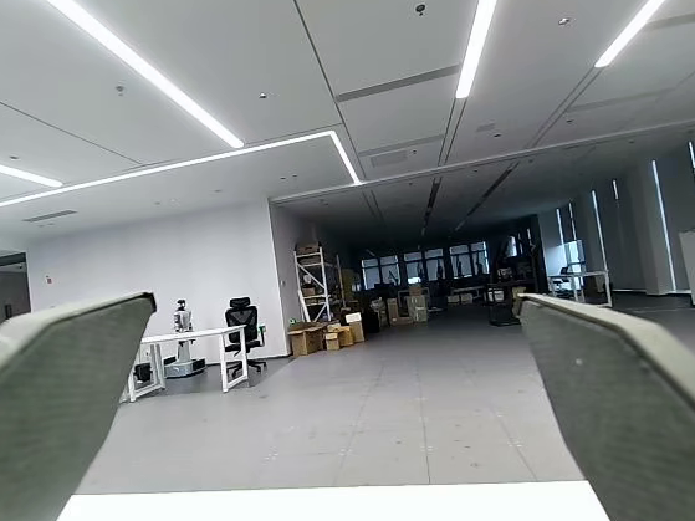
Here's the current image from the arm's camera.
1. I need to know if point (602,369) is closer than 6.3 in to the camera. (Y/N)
Y
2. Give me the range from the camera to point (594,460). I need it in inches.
3.0
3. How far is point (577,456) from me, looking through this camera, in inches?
3.2
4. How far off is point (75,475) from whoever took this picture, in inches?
2.7
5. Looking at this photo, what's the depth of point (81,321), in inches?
2.8
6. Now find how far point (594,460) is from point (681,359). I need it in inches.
1.1
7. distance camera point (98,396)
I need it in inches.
3.0
